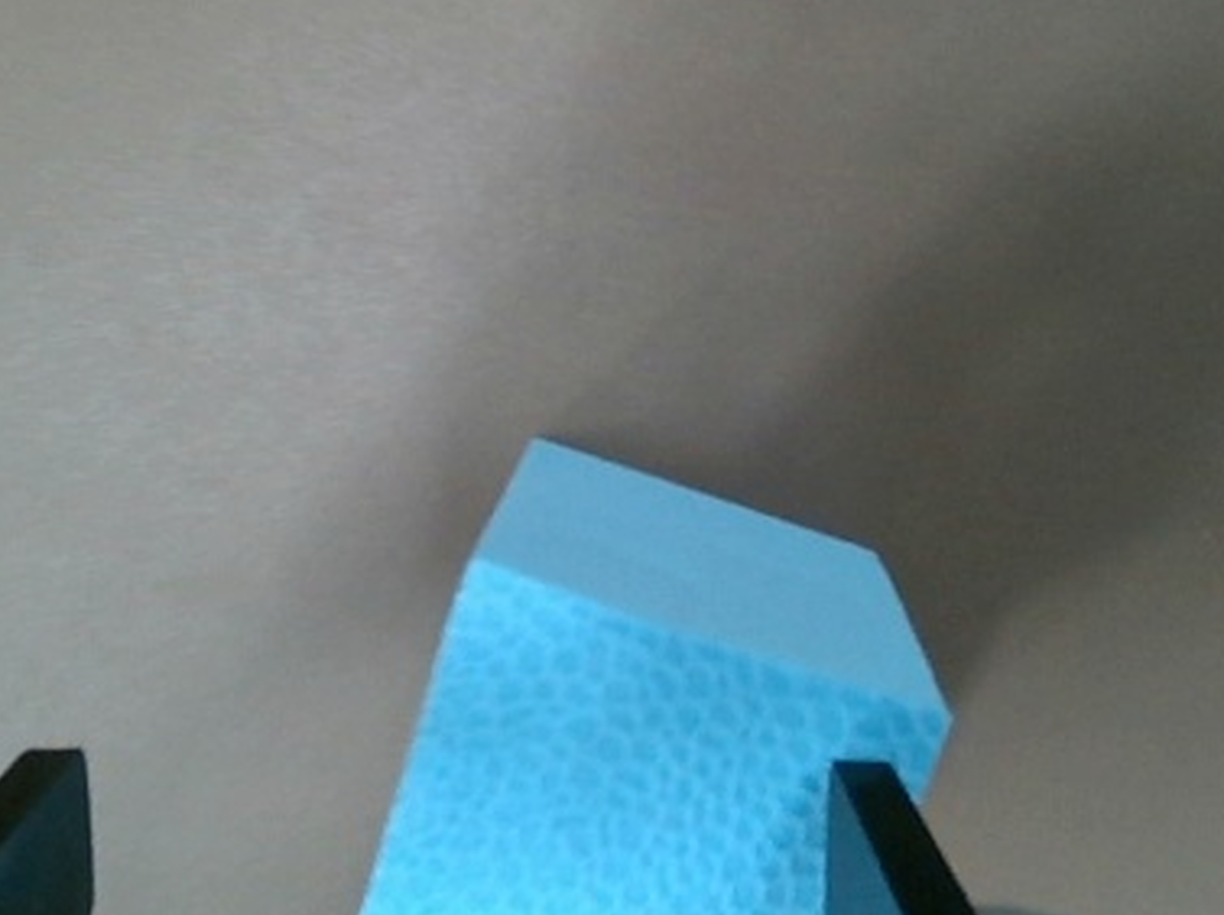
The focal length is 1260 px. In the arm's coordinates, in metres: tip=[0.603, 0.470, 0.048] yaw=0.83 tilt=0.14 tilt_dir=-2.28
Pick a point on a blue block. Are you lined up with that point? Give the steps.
Blue block: pixel (644, 825)
Spot straight below the gripper: (470, 783)
Offset right in the picture ≈ 0.024 m
Offset up in the picture ≈ 0.002 m
Picture right, in the arm's axes = (cos(yaw), sin(yaw)) = (cos(0.83), sin(0.83)) = (0.675, 0.738)
Picture up, in the arm's axes = (-sin(yaw), cos(yaw)) = (-0.738, 0.675)
Move = offset right * picture right + offset up * picture up = 0.024 * (0.675, 0.738) + 0.002 * (-0.738, 0.675) = (0.015, 0.019) m
Target = tip + move = (0.603, 0.470) + (0.015, 0.019) = (0.618, 0.489) m
Distance to move = sqrt(0.015^2 + 0.019^2) = 0.024 m
Lined up (within 0.02 m)? 0.024 >= 0.02, so no
